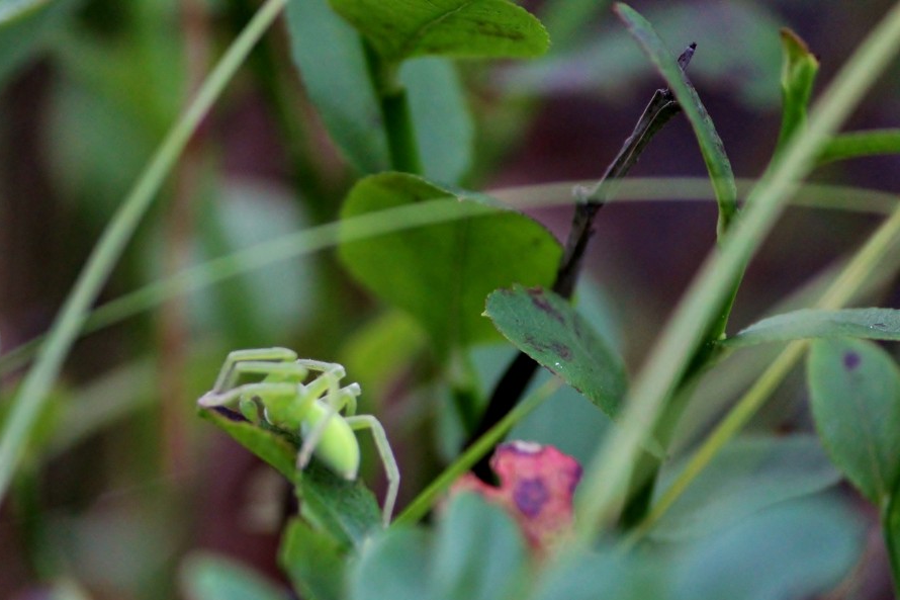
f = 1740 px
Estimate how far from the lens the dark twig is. Estimated at 16.8 centimetres.
